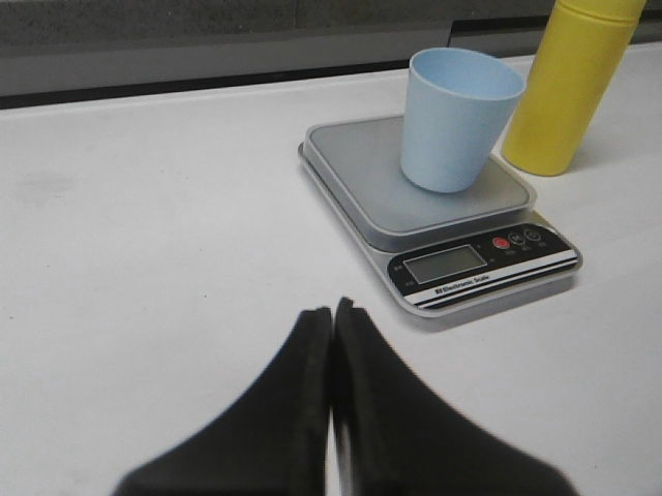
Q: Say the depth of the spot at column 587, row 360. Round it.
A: 32 centimeters
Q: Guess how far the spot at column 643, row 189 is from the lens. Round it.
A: 47 centimeters
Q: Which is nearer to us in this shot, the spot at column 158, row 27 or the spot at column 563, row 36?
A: The spot at column 563, row 36
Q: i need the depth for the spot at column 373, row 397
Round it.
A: 8 centimeters
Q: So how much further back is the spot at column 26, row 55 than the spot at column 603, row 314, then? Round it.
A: 10 centimeters
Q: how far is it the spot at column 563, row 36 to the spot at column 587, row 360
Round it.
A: 24 centimeters
